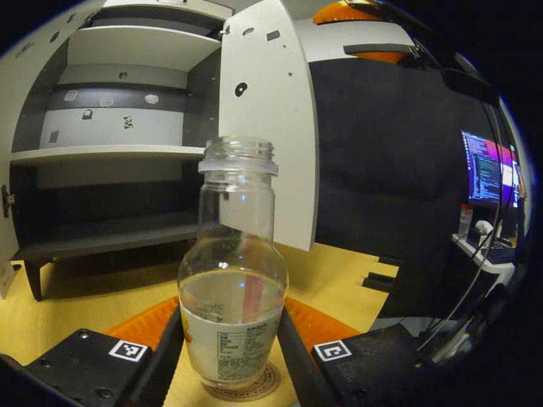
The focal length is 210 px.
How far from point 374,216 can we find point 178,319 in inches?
44.28

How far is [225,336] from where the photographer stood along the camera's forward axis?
0.086 metres

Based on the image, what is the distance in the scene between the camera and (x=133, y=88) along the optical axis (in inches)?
17.78

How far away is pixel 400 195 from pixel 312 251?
2.830ft

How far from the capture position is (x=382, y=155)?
1.082m

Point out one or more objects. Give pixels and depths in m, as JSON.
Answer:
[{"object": "open cabinet", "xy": [111, 152], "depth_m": 0.264}, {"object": "table", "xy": [79, 298], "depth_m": 0.232}]

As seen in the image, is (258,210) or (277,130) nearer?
(258,210)

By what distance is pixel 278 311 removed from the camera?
10.4cm

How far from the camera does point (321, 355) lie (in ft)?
0.210

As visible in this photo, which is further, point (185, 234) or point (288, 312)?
point (185, 234)

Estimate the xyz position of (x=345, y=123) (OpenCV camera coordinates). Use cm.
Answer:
(45.5, -52.7, 106.2)

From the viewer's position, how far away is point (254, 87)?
35.0cm

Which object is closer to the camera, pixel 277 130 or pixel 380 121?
pixel 277 130

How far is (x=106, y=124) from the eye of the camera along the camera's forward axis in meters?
0.416

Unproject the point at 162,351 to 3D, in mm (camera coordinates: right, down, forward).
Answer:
(-47, 81, 61)

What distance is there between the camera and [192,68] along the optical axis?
0.562 meters

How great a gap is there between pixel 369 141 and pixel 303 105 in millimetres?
992

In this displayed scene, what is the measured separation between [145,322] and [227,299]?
57mm
